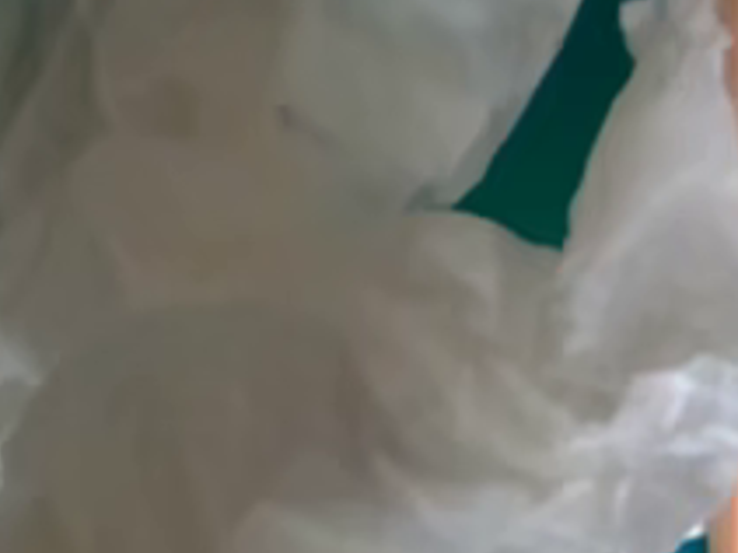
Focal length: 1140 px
point [631, 36] range from camera (millimetres) ... 100
point [141, 313] distance to camera (millimetres) ... 88
point [718, 425] depth from viewpoint (millimetres) ... 97
depth reading for point [550, 502] (millimetres) ... 93
estimated depth of point [365, 120] (millimetres) ... 88
